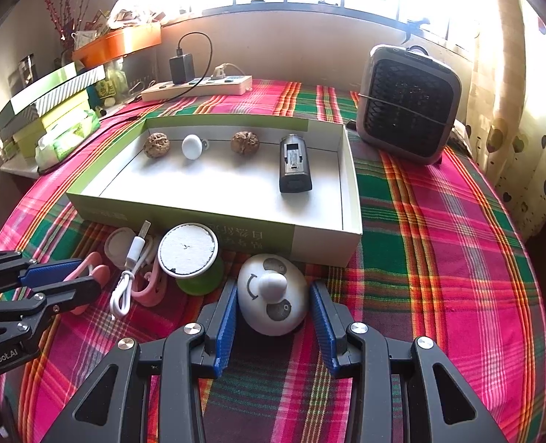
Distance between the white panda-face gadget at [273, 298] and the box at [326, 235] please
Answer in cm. 4.5 cm
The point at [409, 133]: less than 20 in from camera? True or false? true
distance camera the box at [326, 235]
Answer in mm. 121 mm
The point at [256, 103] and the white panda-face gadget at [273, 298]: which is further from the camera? the point at [256, 103]
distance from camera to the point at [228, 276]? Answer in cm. 13.8 cm
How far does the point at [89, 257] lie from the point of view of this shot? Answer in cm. 12.3 cm
